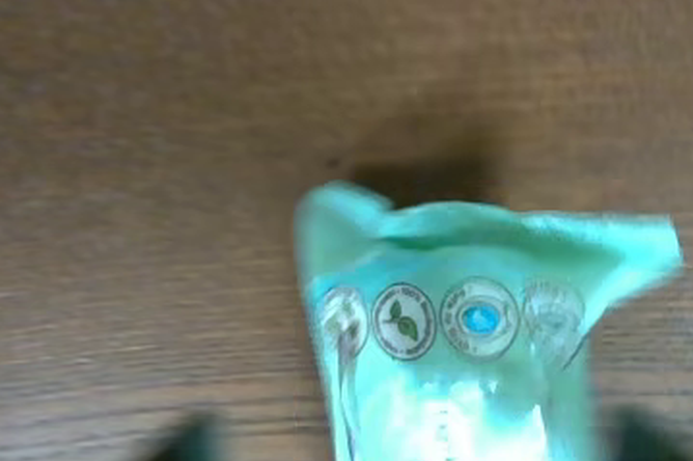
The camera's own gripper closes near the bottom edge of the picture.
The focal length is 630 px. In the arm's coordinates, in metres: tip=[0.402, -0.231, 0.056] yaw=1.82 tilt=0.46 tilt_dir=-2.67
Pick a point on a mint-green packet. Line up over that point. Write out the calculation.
Mint-green packet: pixel (458, 292)
Where the gripper would land: (420, 420)
Offset right in the image ≈ 0.006 m
Offset up in the image ≈ 0.021 m
Image right, in the arm's axes = (cos(yaw), sin(yaw)) = (cos(1.82), sin(1.82)) = (-0.247, 0.969)
Image up, in the arm's axes = (-sin(yaw), cos(yaw)) = (-0.969, -0.247)
Move = offset right · image right + offset up · image up = 0.006 · (-0.247, 0.969) + 0.021 · (-0.969, -0.247) = (-0.022, 0.001) m
New position = tip + move = (0.402, -0.231) + (-0.022, 0.001) = (0.380, -0.230) m
Length of the move = √((-0.022)² + 0.001²) = 0.022 m
Lined up before moving (within 0.02 m)? 0.022 ≥ 0.02, so no
